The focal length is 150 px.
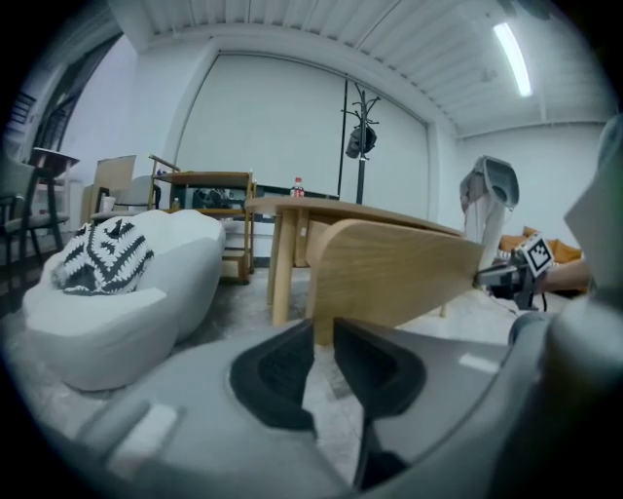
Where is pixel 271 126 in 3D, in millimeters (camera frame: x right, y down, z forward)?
(-469, -1175, 1192)

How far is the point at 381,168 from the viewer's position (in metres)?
1.66

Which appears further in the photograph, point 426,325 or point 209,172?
point 209,172

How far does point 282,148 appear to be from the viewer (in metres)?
1.27

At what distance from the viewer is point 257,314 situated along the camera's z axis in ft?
1.94

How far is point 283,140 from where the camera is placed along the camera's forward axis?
4.143ft

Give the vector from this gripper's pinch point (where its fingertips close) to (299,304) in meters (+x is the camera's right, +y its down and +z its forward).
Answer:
(-0.104, 0.254, 0.600)

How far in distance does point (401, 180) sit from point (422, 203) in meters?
0.60

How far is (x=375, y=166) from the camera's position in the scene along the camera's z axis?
1630 mm

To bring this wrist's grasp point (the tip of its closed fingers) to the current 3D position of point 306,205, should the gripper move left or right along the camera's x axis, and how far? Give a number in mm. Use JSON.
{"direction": "left", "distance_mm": 28}

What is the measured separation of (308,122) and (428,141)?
220.3 centimetres

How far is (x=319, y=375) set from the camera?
0.33m

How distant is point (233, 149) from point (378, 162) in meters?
1.64

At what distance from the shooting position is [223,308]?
22.96 inches

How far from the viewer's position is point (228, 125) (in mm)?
1053

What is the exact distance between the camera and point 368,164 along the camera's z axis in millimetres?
1597

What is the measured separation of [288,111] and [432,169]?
234.1 cm

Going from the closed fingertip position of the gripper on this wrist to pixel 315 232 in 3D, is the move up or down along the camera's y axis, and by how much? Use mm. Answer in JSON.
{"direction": "up", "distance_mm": 74}

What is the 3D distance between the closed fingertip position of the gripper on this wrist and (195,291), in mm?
387

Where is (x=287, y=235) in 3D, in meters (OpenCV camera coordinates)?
(-0.064, -0.019, 0.304)

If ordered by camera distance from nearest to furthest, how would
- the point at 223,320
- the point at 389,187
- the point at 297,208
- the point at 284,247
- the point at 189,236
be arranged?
the point at 297,208 < the point at 284,247 < the point at 189,236 < the point at 223,320 < the point at 389,187

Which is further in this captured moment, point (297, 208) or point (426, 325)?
point (426, 325)

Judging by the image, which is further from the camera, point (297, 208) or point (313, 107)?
point (313, 107)

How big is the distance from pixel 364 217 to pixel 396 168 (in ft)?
6.56

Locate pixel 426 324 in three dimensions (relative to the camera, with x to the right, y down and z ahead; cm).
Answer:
(51.4, 37.9, 55.1)

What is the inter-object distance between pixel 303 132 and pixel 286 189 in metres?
0.65

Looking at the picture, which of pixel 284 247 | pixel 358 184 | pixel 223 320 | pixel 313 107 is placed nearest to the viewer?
pixel 284 247
